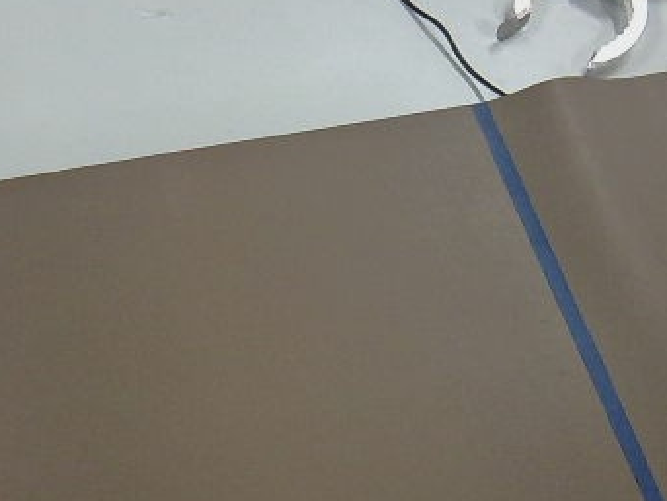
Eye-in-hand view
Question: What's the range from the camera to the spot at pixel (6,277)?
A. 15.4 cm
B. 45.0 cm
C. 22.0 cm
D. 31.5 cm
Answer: B

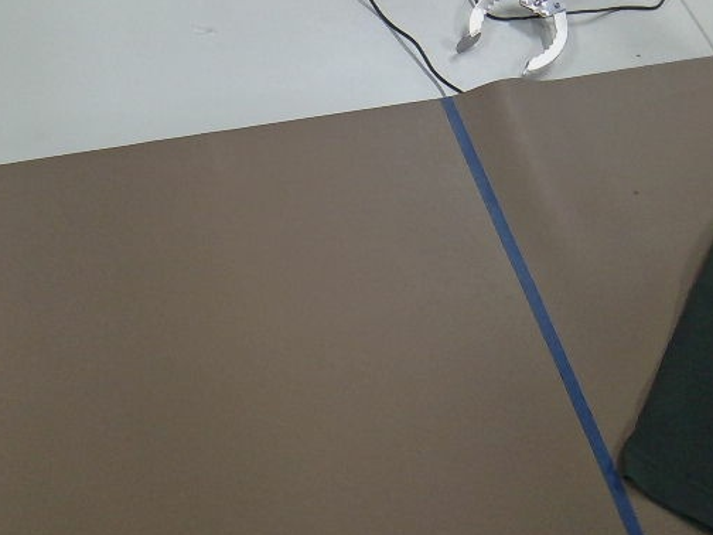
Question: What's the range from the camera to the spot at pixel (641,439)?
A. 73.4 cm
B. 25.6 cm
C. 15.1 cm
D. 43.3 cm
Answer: D

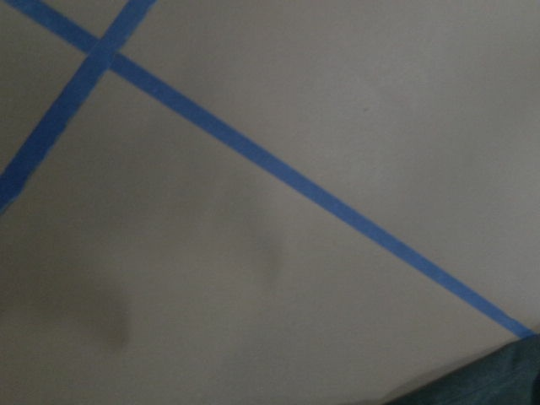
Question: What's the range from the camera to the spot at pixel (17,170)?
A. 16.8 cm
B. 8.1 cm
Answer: A

